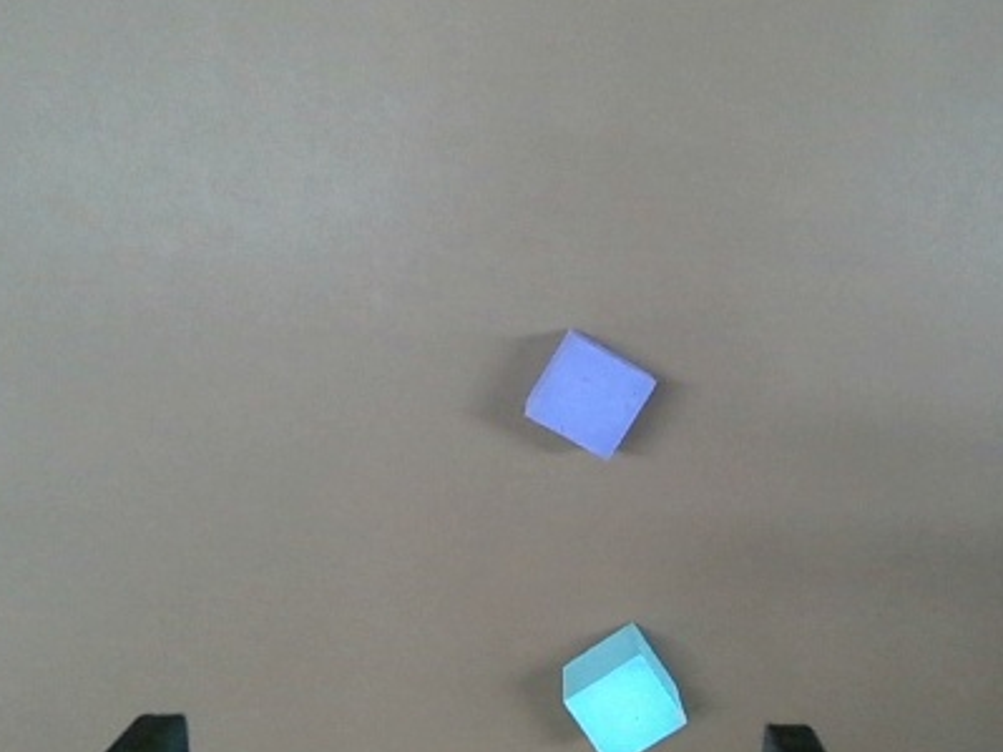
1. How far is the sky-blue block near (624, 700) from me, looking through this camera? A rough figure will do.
Around 25 inches
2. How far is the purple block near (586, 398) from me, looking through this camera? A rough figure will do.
Around 24 inches
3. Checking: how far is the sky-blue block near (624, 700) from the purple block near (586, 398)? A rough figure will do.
Around 8 inches
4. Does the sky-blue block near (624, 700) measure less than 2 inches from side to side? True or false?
False
